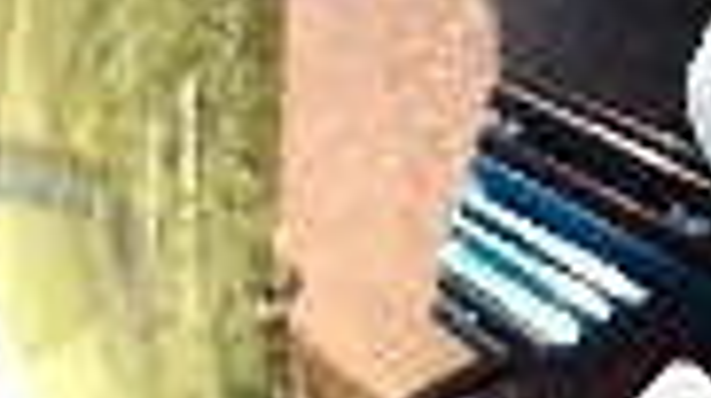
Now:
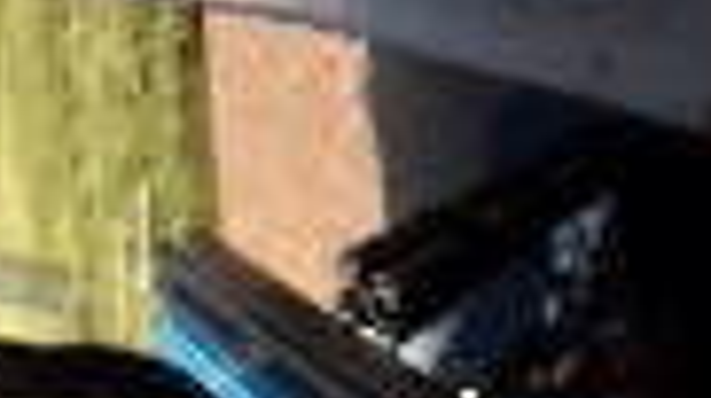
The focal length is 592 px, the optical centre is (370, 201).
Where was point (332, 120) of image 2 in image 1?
[442, 11]
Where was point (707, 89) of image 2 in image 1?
out of view
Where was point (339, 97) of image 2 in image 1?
out of view
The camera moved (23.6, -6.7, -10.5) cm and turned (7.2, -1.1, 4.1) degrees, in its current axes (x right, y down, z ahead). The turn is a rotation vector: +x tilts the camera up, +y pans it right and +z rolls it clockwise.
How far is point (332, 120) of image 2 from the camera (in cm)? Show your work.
Match in image 1: (442, 11)
Lens distortion: small
Without the rotation = (442, 11) rotated by (-7.2, 1.1, -4.1) degrees = (440, 85)
Parallax in x = 440 - 332 = 108 px
Pixels from centre = 440 - 370 = 70 px
Depth = (focal length * move right - pixels from centre * move ahead) / parallax = (592 * 23.6 - 70 * (-10.5)) / 108 = (13971.2 - (-735)) / 108 = 14706.2 / 108 = 136.2 cm
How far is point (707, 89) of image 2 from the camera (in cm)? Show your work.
Match in image 1: out of view, so can't triangulate
Estimated depth ~ 30.8 cm
